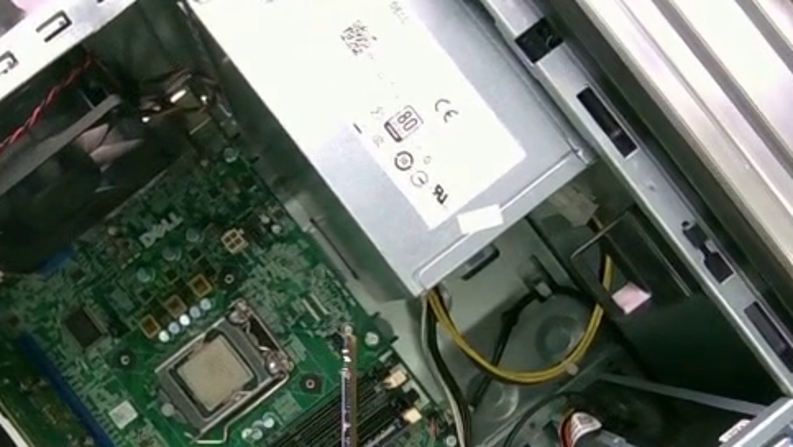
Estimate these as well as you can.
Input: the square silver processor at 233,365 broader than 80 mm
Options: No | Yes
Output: No
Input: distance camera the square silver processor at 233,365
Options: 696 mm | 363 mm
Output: 363 mm
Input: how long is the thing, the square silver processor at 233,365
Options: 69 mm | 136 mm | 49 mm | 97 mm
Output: 69 mm
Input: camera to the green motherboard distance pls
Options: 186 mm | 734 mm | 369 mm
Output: 369 mm
